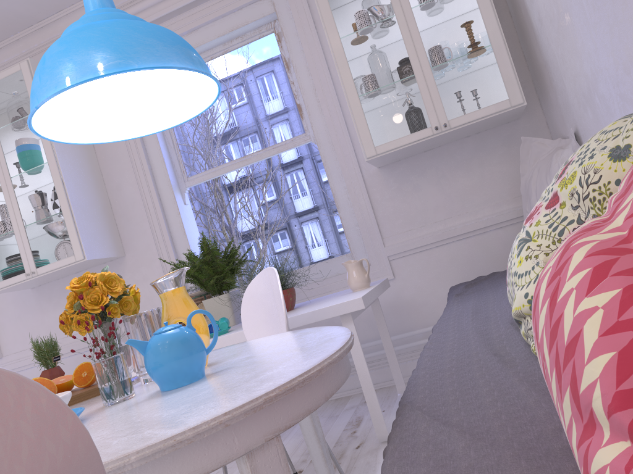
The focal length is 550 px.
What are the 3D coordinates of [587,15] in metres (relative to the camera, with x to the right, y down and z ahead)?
(0.86, -0.70, 1.74)

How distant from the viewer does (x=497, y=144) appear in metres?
3.03

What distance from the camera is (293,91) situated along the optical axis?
3483mm

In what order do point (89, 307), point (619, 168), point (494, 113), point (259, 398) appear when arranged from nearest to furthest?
point (259, 398) < point (619, 168) < point (89, 307) < point (494, 113)

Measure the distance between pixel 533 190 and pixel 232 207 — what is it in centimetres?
490

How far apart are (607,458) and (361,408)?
255 cm

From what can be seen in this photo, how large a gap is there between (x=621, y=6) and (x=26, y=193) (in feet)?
10.8

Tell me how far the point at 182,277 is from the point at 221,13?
252 centimetres

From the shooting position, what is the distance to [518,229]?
119 inches

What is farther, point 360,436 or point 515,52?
point 515,52

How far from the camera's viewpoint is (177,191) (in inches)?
145

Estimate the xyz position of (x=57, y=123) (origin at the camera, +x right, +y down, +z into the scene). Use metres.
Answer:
(-0.82, -0.36, 1.74)

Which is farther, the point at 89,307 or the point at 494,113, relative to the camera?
the point at 494,113

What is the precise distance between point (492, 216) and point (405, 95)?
0.84 meters

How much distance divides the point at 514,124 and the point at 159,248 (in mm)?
2310

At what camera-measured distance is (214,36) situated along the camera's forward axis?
11.5ft

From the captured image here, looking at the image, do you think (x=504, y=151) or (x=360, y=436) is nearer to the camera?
(x=360, y=436)

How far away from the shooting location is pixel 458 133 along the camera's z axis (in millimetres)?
2856

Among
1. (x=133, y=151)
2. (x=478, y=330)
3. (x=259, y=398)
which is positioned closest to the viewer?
(x=259, y=398)

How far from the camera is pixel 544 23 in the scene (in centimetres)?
232

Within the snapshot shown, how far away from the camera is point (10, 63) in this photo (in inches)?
153

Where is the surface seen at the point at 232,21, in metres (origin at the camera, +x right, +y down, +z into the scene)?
(-0.53, -1.36, 3.47)

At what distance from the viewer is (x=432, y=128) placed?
2.74 m
